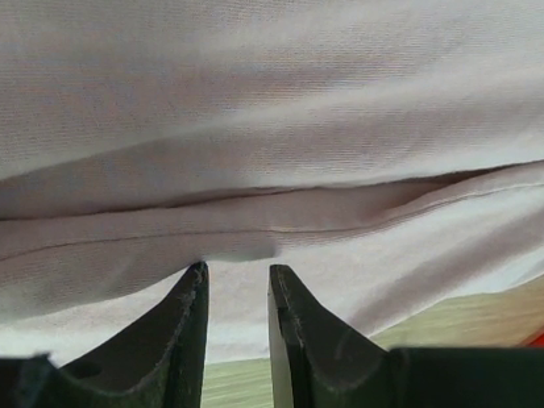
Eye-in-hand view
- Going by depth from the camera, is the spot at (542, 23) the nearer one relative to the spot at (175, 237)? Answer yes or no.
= no
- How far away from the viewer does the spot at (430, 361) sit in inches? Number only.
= 1.3
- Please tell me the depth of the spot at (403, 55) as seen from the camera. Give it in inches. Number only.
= 5.8
